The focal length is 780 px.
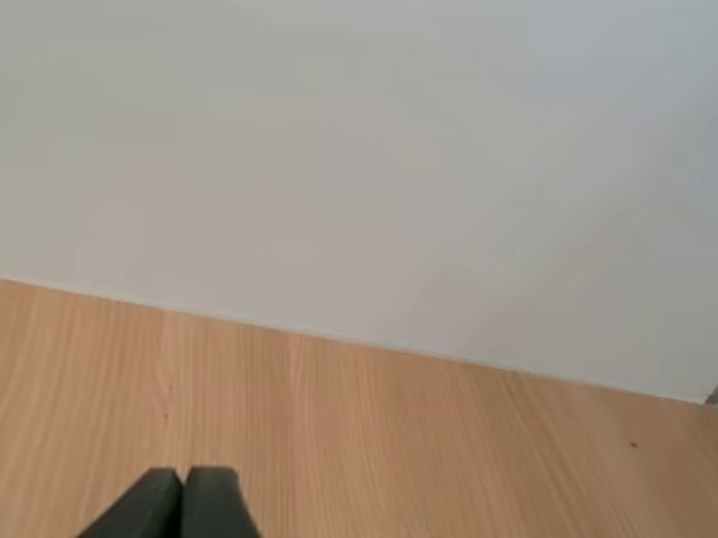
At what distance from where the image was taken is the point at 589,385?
578 millimetres

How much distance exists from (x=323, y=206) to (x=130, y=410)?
164mm

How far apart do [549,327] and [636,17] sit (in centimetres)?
20.9

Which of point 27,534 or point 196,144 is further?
point 196,144

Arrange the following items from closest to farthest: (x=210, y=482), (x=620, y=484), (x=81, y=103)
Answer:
1. (x=210, y=482)
2. (x=81, y=103)
3. (x=620, y=484)

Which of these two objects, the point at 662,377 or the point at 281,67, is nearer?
the point at 281,67

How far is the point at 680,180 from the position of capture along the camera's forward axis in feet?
1.613

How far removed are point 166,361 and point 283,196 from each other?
12.1 centimetres

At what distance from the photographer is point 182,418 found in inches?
16.77

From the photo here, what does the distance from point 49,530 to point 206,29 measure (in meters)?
0.260

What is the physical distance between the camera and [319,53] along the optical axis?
418 millimetres

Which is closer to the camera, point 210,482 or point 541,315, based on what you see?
point 210,482

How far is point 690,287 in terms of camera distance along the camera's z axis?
54.1cm

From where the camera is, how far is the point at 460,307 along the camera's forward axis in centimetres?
52.8

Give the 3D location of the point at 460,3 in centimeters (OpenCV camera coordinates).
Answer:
(5.1, -13.7, 41.3)

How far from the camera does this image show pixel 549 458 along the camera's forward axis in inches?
19.61

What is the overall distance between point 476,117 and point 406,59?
5.5 centimetres

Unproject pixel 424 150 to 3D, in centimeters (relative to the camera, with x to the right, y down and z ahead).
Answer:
(3.6, -6.8, 45.8)

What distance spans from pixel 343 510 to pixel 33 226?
24.7cm

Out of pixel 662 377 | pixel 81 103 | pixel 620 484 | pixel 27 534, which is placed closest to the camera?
pixel 27 534

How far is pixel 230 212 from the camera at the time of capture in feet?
1.530

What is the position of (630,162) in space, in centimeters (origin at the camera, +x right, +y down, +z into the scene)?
(15.8, -6.3, 48.0)

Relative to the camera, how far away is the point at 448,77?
0.435 m
